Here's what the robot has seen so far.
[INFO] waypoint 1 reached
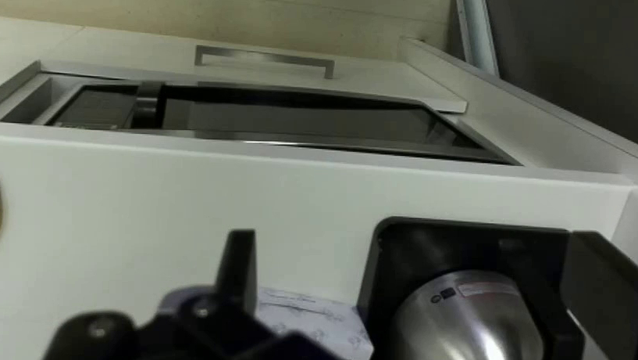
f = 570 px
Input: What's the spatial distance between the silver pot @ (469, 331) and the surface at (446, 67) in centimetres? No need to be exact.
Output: 70 cm
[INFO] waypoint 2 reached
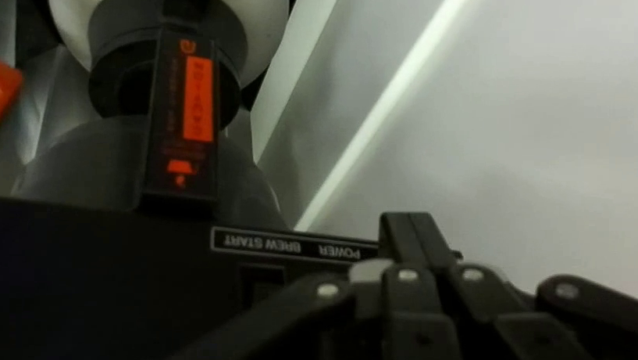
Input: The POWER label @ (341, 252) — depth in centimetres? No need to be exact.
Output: 20 cm
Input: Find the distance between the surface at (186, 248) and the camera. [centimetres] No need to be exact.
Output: 18 cm
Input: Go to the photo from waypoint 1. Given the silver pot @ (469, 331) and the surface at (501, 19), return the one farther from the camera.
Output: the surface at (501, 19)
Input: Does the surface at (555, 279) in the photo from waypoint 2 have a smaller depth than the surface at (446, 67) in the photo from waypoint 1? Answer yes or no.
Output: yes
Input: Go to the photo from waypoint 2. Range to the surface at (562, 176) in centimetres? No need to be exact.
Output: 27 cm
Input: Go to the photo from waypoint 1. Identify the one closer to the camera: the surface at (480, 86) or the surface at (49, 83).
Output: the surface at (49, 83)
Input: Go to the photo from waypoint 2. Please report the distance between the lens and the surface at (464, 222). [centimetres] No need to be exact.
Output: 34 cm
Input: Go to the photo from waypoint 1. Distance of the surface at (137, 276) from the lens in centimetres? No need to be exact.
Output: 53 cm
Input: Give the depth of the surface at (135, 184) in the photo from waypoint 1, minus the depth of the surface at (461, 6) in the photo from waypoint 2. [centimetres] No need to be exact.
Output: 13 cm
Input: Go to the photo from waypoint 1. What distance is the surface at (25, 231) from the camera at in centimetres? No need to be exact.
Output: 49 cm
